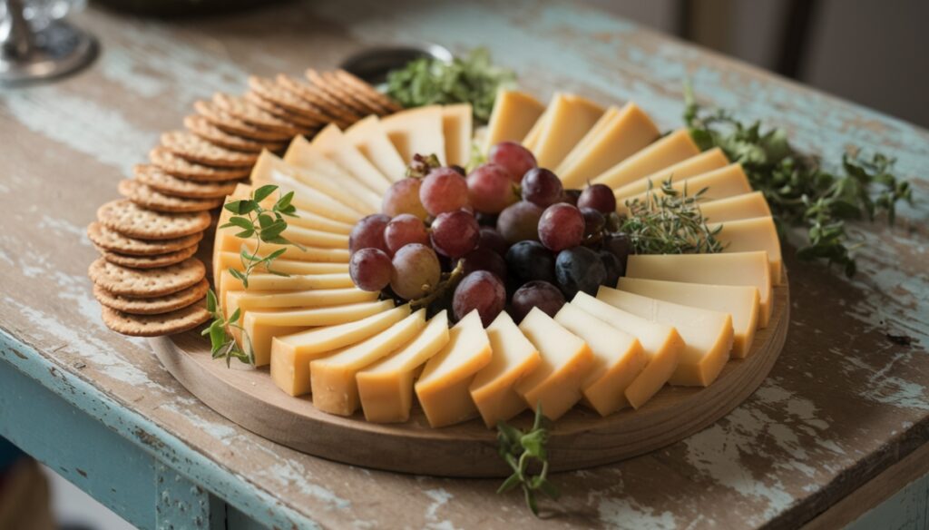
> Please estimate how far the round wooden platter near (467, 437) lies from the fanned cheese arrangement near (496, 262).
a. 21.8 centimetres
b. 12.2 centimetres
b
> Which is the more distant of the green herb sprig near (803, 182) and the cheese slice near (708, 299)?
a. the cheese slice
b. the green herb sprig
b
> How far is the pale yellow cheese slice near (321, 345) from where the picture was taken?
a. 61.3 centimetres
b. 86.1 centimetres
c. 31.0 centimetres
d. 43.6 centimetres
b
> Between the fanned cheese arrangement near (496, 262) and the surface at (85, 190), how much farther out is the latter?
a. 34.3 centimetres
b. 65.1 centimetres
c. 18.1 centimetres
c
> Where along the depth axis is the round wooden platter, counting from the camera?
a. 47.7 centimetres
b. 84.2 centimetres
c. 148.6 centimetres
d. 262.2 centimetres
b
